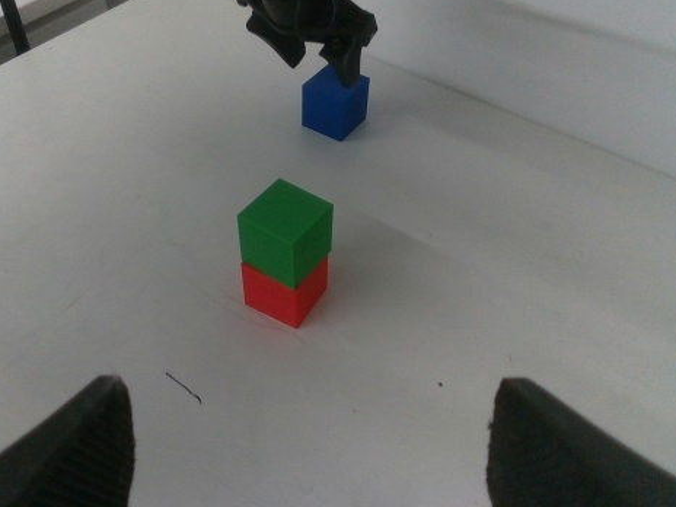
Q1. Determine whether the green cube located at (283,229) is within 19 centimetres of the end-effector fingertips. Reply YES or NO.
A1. NO.

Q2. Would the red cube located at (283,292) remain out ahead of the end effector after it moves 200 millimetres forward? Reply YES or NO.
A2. YES.

